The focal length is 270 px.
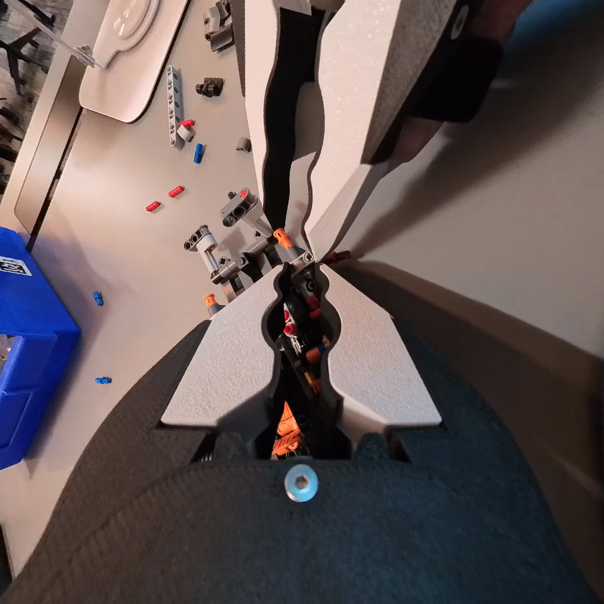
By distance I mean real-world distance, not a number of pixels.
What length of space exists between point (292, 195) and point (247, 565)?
182 millimetres

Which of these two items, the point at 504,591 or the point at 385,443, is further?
the point at 385,443

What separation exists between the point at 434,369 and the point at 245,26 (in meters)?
0.14

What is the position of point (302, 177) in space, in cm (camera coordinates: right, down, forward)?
(0.0, -8.5, 18.3)

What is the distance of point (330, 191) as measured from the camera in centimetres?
10.4

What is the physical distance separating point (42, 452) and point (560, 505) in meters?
0.45

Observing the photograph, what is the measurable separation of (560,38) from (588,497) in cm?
20.0

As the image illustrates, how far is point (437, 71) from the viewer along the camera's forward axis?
0.225ft

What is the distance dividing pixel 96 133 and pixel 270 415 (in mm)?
416

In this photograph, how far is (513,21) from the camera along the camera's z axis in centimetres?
7.9

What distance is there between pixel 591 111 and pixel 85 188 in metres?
0.44

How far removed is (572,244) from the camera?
0.12m

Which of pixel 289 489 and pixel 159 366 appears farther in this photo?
pixel 159 366

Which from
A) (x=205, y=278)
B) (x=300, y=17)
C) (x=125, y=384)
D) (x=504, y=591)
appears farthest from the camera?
(x=125, y=384)

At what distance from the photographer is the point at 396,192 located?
5.99 inches

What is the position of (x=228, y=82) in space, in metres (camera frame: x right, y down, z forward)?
(-0.062, -0.186, 0.225)

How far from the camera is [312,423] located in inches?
5.19

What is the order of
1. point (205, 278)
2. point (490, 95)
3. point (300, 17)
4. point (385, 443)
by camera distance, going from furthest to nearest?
1. point (205, 278)
2. point (490, 95)
3. point (300, 17)
4. point (385, 443)

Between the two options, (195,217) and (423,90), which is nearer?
(423,90)

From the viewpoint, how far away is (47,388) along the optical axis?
0.30m

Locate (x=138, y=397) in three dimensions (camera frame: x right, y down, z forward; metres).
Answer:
(-0.041, 0.024, 0.070)

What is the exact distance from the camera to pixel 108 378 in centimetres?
26.3

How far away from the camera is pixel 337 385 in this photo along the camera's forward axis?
7.2 cm
